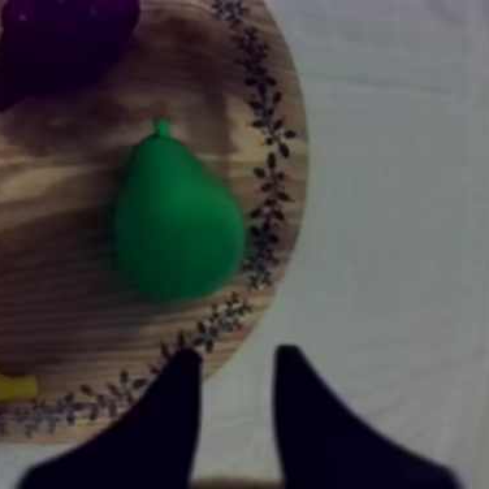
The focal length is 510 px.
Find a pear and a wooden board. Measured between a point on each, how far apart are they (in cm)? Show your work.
Pear: pixel (177, 234), depth ≈ 21.8 cm
Wooden board: pixel (268, 156), depth ≈ 28.0 cm
Gap in the image plane ≈ 6.1 cm
Depth gap = 28.0 - 21.8 = 6.2 cm
Total distance = √(gap in the image plane² + depth gap²) = √(6.1² + 6.2²) = 8.7 cm
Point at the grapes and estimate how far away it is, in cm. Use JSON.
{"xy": [68, 26], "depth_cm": 19.4}
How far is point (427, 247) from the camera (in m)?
0.36
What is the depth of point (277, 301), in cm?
31.0
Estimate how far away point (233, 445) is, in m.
0.31
